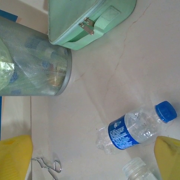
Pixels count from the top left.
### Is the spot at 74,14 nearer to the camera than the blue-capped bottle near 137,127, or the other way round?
the blue-capped bottle near 137,127

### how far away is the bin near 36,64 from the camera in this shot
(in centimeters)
41.2 centimeters

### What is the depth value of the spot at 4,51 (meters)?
0.348 meters

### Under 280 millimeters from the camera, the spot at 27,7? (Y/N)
N

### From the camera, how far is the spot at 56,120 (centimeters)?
55.3 centimeters

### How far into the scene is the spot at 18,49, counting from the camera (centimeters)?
38.1 centimeters

